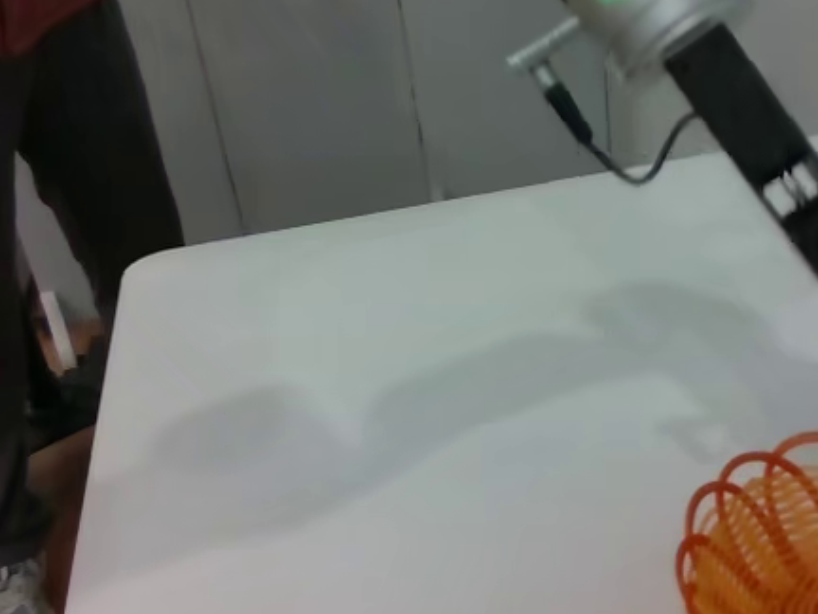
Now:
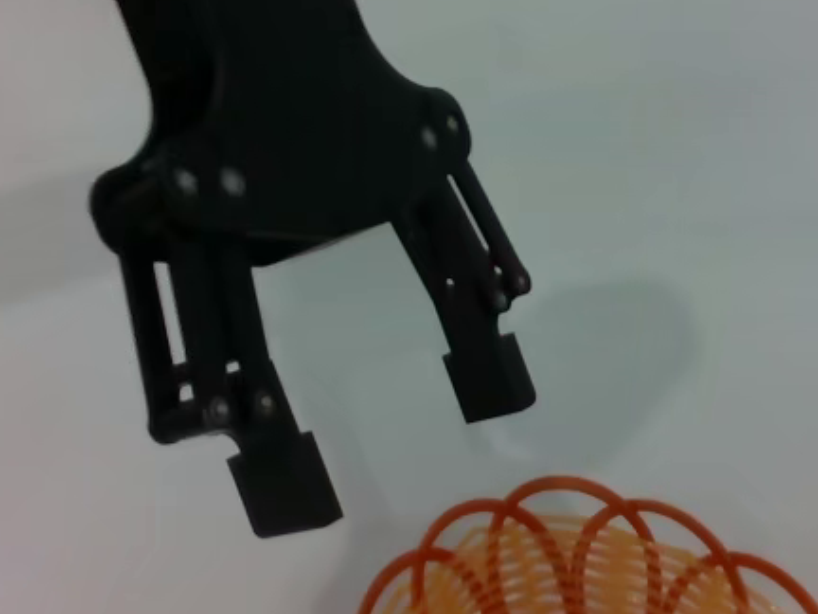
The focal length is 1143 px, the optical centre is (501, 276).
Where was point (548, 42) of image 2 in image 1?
[734, 206]
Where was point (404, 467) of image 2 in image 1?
[684, 487]
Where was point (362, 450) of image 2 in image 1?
[650, 478]
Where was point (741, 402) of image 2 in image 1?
out of view
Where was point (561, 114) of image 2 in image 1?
[755, 252]
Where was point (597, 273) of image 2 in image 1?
[807, 353]
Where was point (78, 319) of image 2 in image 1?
[428, 416]
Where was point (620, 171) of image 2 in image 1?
[811, 285]
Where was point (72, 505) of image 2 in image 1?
[453, 525]
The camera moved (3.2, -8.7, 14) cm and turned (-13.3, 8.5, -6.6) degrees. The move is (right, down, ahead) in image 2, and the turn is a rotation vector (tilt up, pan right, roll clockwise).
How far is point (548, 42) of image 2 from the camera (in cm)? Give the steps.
Match in image 1: (734, 206)
Lens distortion: small
Without the rotation = (734, 206) rotated by (13.3, -8.5, 6.6) degrees = (589, -46)
Parallax in y = -46 − 42 = -88 px
Pixels from centre = -46 − 276 = -322 px
Depth = (focal length × move down − pixels from centre × move ahead) ÷ parallax = (1143 × (-8.7) − (-322) × 14) ÷ (-88) = (-9944.1 − (-4508)) ÷ (-88) = -5436.1 ÷ (-88) = 61.8 cm
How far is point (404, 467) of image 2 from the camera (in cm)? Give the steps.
Match in image 1: (684, 487)
Lens distortion: small
Without the rotation = (684, 487) rotated by (13.3, -8.5, 6.6) degrees = (501, 228)
Parallax in y = 228 − 467 = -239 px
Pixels from centre = 228 − 276 = -48 px
Depth = (focal length × move down − pixels from centre × move ahead) ÷ parallax = (1143 × (-8.7) − (-48) × 14) ÷ (-239) = (-9944.1 − (-672)) ÷ (-239) = -9272.1 ÷ (-239) = 38.8 cm
